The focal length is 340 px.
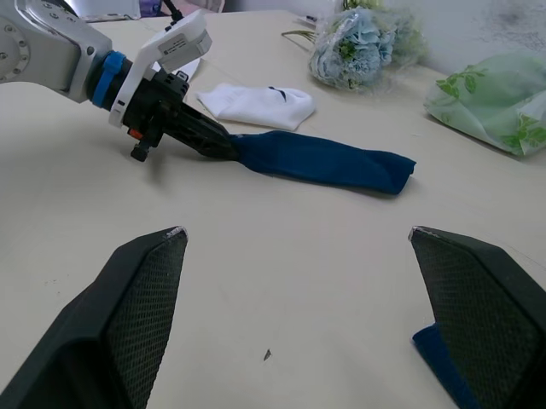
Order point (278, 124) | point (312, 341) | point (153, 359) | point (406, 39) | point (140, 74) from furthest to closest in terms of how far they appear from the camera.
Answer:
point (406, 39)
point (278, 124)
point (140, 74)
point (312, 341)
point (153, 359)

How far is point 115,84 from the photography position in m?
0.273

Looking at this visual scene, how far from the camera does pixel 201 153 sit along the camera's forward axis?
0.326 metres

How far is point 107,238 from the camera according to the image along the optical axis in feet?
0.772

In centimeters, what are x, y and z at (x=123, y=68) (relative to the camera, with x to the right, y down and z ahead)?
(-12.5, -11.3, 27.2)

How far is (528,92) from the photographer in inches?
16.64

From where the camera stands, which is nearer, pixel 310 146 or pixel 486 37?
pixel 310 146

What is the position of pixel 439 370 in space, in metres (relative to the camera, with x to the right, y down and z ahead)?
(0.095, 0.096, 0.194)

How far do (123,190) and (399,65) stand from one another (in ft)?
1.787

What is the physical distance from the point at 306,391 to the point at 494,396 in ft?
0.425

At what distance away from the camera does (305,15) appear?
84.6 cm

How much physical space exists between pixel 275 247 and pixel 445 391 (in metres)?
0.137

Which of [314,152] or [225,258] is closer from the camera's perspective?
[225,258]

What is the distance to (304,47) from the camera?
647 mm

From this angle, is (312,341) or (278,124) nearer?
(312,341)

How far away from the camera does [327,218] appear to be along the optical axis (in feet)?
0.944

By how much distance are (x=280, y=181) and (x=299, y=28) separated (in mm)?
575

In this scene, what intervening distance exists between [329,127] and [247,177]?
0.156m

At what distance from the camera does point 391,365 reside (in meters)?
0.197

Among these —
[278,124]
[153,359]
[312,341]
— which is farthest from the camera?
[278,124]

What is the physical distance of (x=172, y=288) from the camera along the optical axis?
0.295ft

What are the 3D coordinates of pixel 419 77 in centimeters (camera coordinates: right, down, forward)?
(26.1, -23.4, 60.6)

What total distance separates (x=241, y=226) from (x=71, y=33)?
0.198 m
